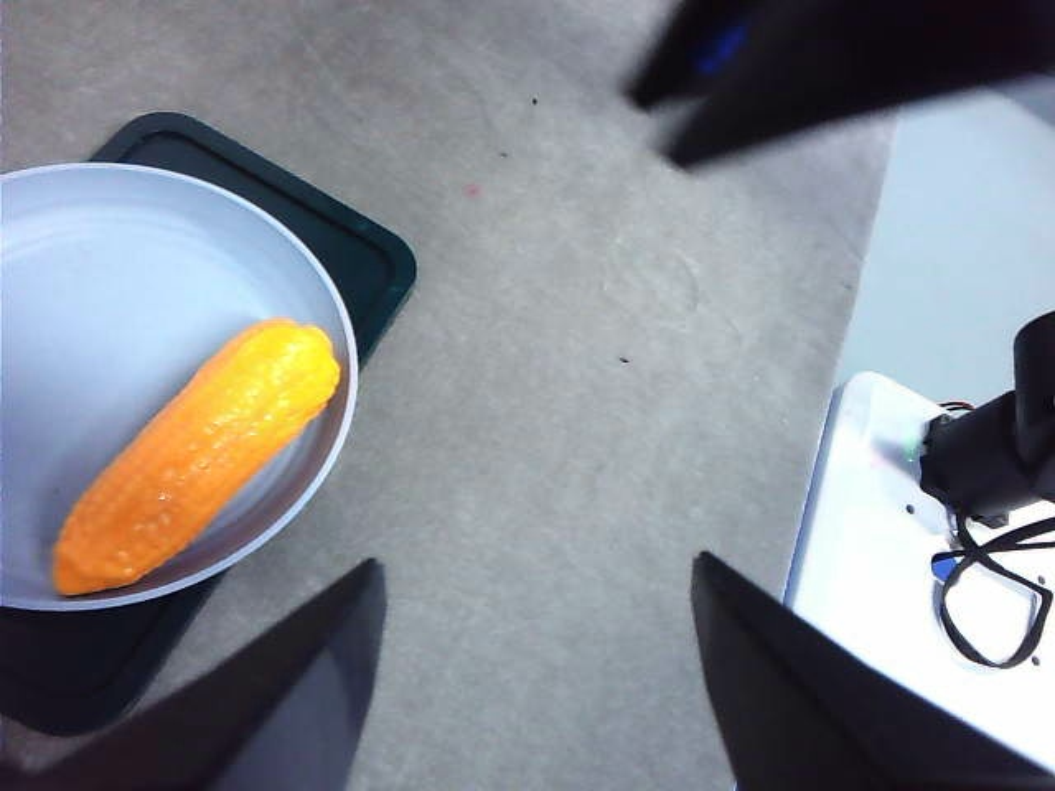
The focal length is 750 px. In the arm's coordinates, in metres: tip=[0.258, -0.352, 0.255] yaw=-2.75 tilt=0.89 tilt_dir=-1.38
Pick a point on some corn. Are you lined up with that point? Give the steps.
Corn: at (200, 454)
Going straight down, the gripper lands at: (412, 722)
Error right in the picture ≈ -0.095 m
Error up in the picture ≈ 0.090 m
Picture right, in the arm's axes = (cos(yaw), sin(yaw)) = (cos(-2.75), sin(-2.75)) = (-0.924, -0.382)
Picture up, in the arm's axes = (-sin(yaw), cos(yaw)) = (0.382, -0.924)
Move = error right · picture right + error up · picture up = -0.095 · (-0.924, -0.382) + 0.090 · (0.382, -0.924) = (0.122, -0.047) m
Target = tip + move = (0.258, -0.352) + (0.122, -0.047) = (0.380, -0.399) m
Length of the move = √(0.122² + (-0.047)²) = 0.131 m
Lined up (within 0.02 m)? 0.131 ≥ 0.02, so no
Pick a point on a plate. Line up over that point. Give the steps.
Plate: at (99, 280)
Going straight down, the gripper lands at: (412, 722)
Error right in the picture ≈ -0.162 m
Error up in the picture ≈ 0.184 m
Picture right, in the arm's axes = (cos(yaw), sin(yaw)) = (cos(-2.75), sin(-2.75)) = (-0.924, -0.382)
Picture up, in the arm's axes = (-sin(yaw), cos(yaw)) = (0.382, -0.924)
Move = error right · picture right + error up · picture up = -0.162 · (-0.924, -0.382) + 0.184 · (0.382, -0.924) = (0.220, -0.108) m
Target = tip + move = (0.258, -0.352) + (0.220, -0.108) = (0.478, -0.460) m
Length of the move = √(0.220² + (-0.108)²) = 0.245 m
Lined up before moving (within 0.02 m)? 0.245 ≥ 0.02, so no
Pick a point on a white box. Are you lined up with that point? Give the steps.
White box: at (923, 562)
Going straight down, the gripper lands at: (412, 722)
Error right in the picture ≈ 0.286 m
Error up in the picture ≈ 0.092 m
Picture right, in the arm's axes = (cos(yaw), sin(yaw)) = (cos(-2.75), sin(-2.75)) = (-0.924, -0.382)
Picture up, in the arm's axes = (-sin(yaw), cos(yaw)) = (0.382, -0.924)
Move = error right · picture right + error up · picture up = 0.286 · (-0.924, -0.382) + 0.092 · (0.382, -0.924) = (-0.229, -0.194) m
Target = tip + move = (0.258, -0.352) + (-0.229, -0.194) = (0.029, -0.546) m
Length of the move = √((-0.229)² + (-0.194)²) = 0.300 m
Lined up (within 0.02 m)? 0.300 ≥ 0.02, so no
